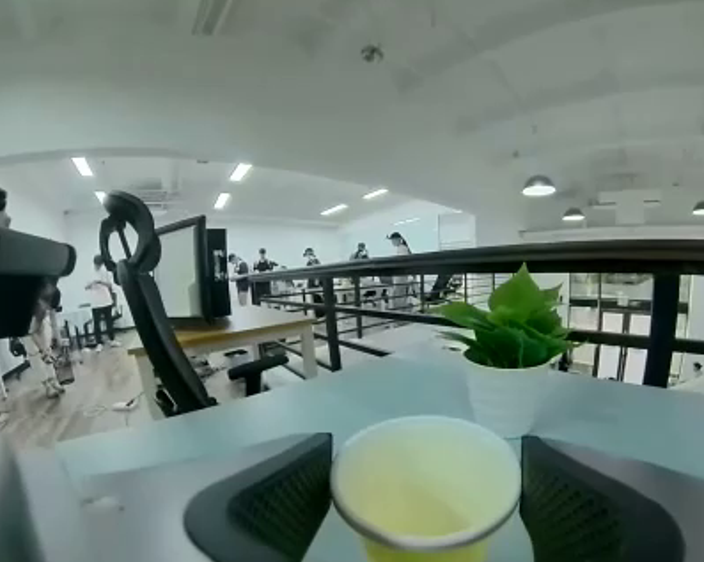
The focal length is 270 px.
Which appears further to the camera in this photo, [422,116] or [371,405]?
[422,116]

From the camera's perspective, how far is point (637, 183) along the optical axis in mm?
3400

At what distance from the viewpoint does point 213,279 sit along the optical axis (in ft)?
4.720

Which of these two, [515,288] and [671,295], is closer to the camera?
[515,288]

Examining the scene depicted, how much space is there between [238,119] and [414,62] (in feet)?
7.454

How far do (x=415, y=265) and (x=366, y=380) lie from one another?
1.690 ft

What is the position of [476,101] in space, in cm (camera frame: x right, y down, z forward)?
(178.5, -291.5, 357.8)

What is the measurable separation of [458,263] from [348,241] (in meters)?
5.603

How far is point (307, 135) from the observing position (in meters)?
3.111

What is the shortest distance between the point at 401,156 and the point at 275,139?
190.5cm

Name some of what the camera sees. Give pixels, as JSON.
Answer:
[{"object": "yellow paper cup", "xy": [421, 538]}]

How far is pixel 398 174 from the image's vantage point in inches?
156.74

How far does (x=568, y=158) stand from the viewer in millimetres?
3989

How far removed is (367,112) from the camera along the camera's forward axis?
343.4 cm

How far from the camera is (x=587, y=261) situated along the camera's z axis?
46.8cm

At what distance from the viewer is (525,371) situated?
0.231 m

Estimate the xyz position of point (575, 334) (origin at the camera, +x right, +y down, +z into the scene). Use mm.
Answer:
(572, 131, 529)

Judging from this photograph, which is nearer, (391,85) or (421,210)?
(391,85)
